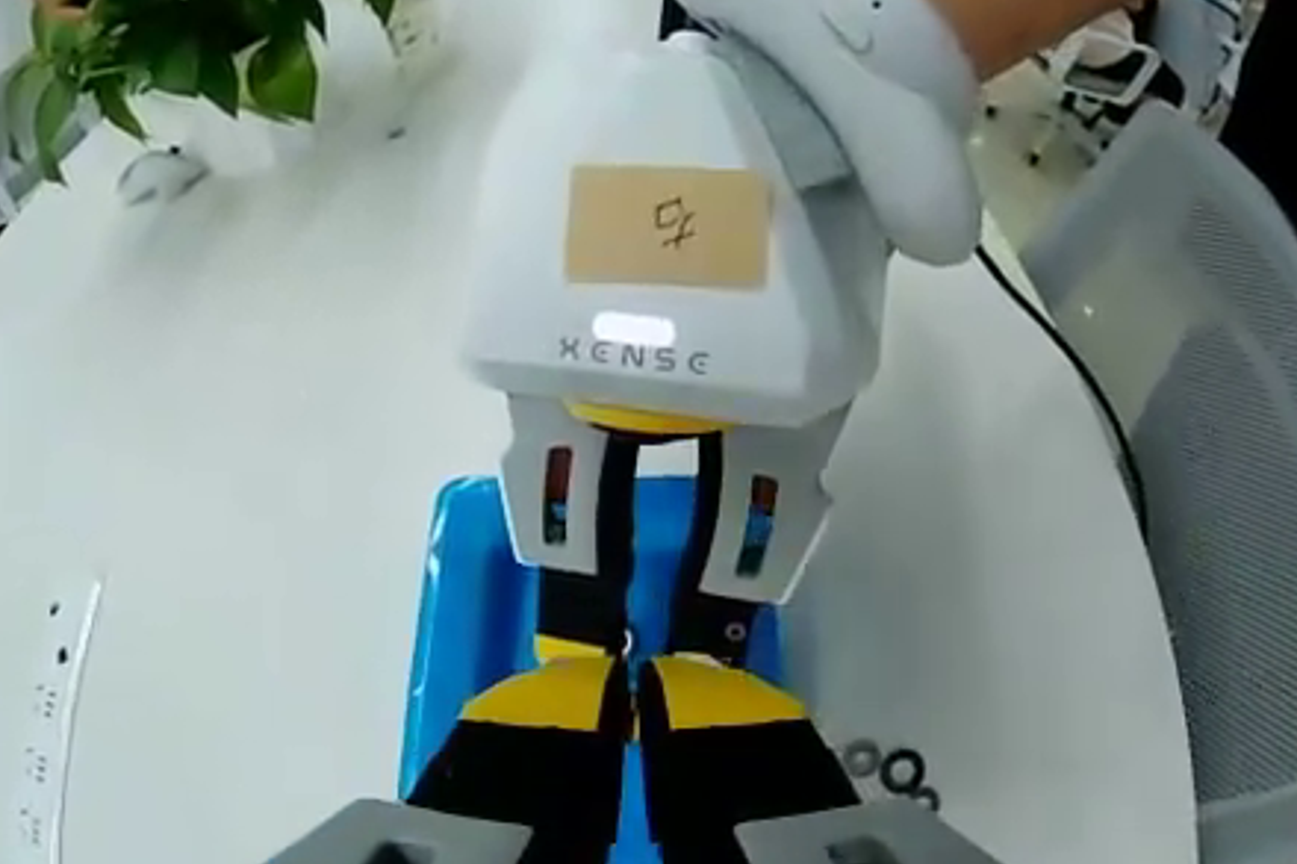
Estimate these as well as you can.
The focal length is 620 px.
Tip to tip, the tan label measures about 26 mm.
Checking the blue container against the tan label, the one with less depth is the tan label.
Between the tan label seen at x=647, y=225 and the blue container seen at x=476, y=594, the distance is 200 mm.
